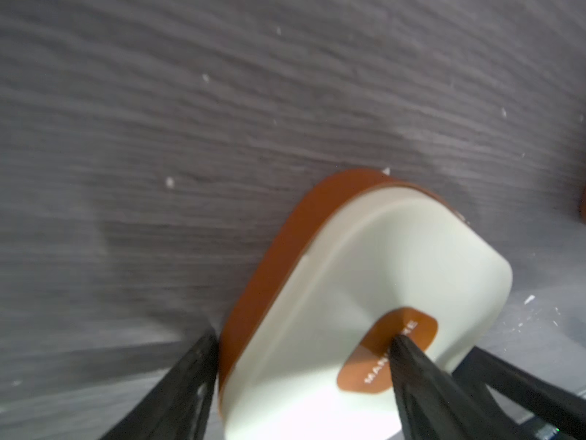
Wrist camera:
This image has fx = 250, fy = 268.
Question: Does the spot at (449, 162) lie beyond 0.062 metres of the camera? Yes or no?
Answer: Yes

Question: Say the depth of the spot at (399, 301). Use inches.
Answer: 3.2 inches

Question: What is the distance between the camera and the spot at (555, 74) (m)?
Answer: 0.098 metres

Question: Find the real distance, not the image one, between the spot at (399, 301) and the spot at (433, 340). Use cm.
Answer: 3.3 centimetres

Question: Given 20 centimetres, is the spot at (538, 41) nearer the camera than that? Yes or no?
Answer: Yes

